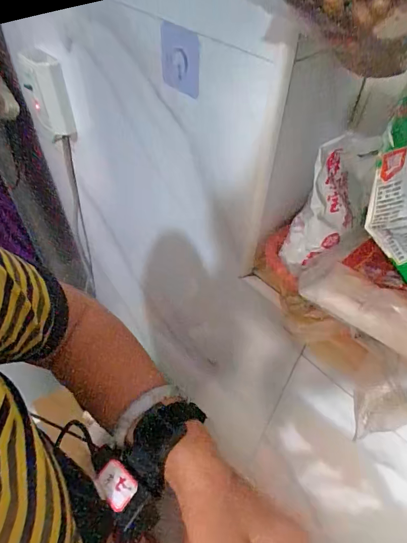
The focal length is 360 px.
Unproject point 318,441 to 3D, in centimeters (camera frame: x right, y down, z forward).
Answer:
(17.0, 25.0, 53.2)

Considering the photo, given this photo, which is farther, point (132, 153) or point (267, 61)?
point (132, 153)

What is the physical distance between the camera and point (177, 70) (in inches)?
15.17

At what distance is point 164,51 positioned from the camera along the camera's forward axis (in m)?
0.375

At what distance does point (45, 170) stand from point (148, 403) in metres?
0.711

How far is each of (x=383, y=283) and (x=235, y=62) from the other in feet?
0.806

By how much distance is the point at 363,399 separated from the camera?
278mm

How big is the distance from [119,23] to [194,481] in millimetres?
462

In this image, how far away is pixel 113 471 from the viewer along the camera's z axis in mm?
289

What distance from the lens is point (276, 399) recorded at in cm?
58.3

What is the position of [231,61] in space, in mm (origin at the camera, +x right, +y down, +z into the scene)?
(28, -206, 354)

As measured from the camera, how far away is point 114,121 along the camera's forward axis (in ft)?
1.826

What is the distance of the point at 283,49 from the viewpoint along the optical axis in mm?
281

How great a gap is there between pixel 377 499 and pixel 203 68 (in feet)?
1.971

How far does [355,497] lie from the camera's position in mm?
530

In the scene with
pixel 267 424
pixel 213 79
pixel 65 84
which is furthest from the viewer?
pixel 267 424

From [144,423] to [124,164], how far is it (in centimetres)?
45.7

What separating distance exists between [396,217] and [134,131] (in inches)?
15.22

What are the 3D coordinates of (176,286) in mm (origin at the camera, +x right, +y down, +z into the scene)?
(-58, 33, 773)

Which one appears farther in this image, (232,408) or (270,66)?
(232,408)

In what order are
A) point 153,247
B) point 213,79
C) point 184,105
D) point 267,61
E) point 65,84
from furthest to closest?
point 153,247 > point 65,84 > point 213,79 > point 184,105 > point 267,61

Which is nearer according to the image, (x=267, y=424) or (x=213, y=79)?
(x=213, y=79)

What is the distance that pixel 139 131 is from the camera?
1.728ft
